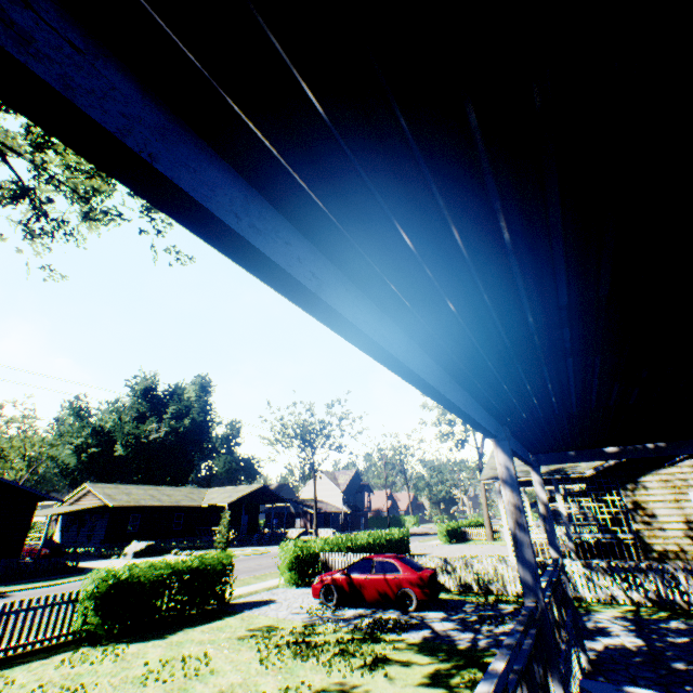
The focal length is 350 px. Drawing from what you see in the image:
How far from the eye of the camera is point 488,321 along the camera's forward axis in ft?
8.78

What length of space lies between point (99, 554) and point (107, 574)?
1173 inches

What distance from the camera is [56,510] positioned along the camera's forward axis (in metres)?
33.1

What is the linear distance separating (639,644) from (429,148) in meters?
13.1

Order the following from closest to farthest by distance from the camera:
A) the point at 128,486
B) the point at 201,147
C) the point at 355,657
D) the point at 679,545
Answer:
the point at 201,147, the point at 355,657, the point at 679,545, the point at 128,486

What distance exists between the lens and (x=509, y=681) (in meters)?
2.91

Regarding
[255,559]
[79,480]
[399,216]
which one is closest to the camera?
[399,216]

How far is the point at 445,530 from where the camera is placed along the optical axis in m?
35.6

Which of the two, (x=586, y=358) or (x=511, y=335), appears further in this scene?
(x=586, y=358)

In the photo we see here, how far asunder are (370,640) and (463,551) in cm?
2297

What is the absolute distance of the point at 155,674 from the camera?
7879 mm

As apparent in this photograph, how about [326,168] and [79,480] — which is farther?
[79,480]

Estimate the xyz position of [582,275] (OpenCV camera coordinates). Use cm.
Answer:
(148, -45, 218)

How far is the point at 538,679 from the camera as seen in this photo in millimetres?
3736

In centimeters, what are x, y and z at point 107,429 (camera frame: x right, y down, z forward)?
(-4113, 1427, 5969)

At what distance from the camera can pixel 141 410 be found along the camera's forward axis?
2400 inches

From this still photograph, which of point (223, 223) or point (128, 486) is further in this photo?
point (128, 486)

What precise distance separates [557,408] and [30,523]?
1275 inches

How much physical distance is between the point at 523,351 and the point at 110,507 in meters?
42.4

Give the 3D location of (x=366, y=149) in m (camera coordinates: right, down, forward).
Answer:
(0.08, -0.78, 1.38)

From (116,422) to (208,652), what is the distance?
198 ft

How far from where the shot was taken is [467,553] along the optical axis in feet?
89.4

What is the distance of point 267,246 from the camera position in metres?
1.52
